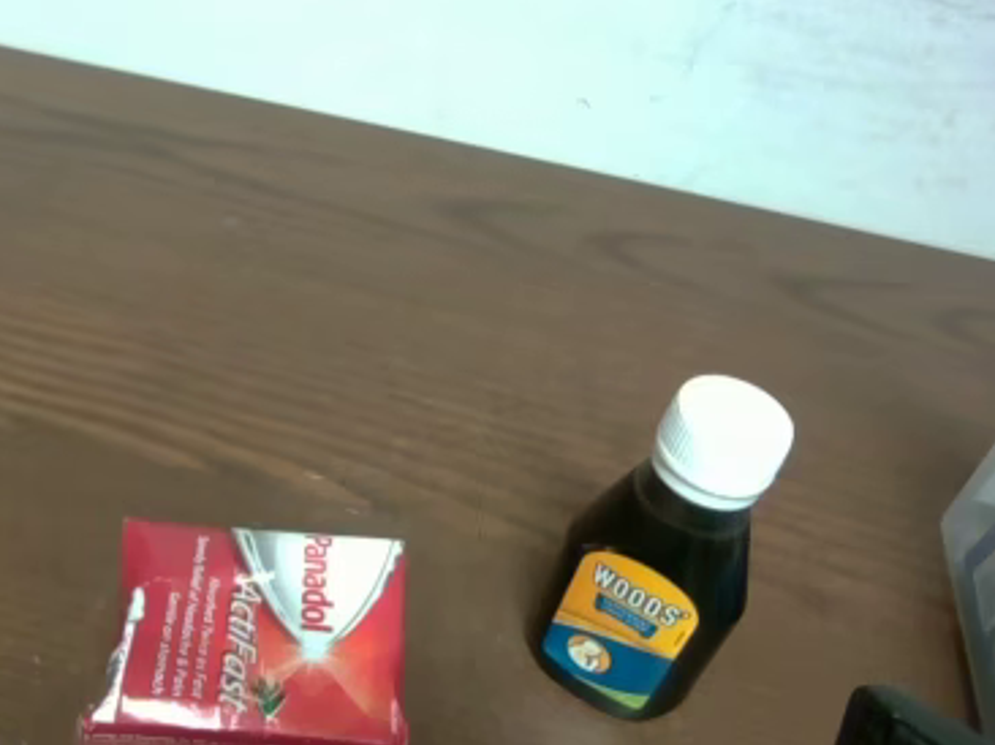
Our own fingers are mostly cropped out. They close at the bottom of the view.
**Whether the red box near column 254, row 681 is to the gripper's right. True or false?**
False

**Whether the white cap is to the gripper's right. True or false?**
True

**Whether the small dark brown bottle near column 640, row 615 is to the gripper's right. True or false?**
True

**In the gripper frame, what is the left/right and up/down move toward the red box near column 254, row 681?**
0.037 m left, then 0.090 m down

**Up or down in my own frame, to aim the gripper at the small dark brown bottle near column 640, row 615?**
Down

